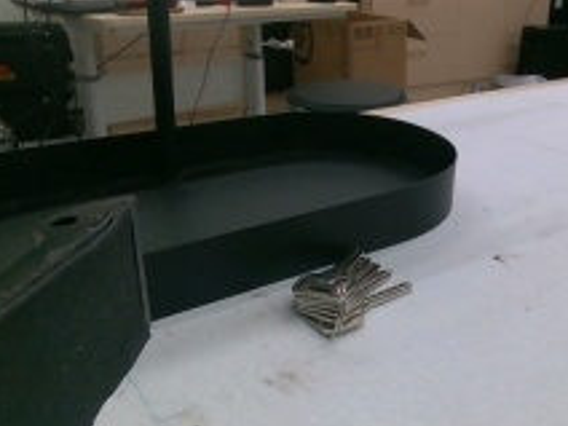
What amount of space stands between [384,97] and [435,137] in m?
1.072

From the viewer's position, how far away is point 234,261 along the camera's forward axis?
244 mm

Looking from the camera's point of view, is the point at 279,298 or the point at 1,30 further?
the point at 1,30

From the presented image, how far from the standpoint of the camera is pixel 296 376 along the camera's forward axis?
0.200 metres

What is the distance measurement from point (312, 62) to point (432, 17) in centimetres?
84.6

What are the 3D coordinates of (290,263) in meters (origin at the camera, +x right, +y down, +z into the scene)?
(0.004, 0.022, 0.259)

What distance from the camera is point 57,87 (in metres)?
2.502

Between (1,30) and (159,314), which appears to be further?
(1,30)

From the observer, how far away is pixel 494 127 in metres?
0.499

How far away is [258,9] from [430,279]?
4.841ft

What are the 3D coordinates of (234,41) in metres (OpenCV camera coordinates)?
(-0.180, -0.644, 2.203)

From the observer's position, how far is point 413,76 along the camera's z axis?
2.949 meters

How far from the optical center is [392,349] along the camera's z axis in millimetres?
211

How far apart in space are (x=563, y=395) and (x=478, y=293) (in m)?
0.066

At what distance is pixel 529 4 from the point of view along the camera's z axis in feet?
10.191

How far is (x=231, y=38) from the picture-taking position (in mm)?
2197

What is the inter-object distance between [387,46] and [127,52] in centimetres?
100.8

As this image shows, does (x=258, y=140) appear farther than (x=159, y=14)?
Yes

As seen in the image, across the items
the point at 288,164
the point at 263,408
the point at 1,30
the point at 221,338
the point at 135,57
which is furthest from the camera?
the point at 1,30

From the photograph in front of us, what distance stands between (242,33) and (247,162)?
1.777 metres

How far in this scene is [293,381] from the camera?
19.8 centimetres

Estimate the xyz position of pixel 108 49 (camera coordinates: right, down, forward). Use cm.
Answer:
(-58.7, -55.6, 204.8)

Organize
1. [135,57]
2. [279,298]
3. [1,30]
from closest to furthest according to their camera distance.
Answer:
[279,298] < [135,57] < [1,30]
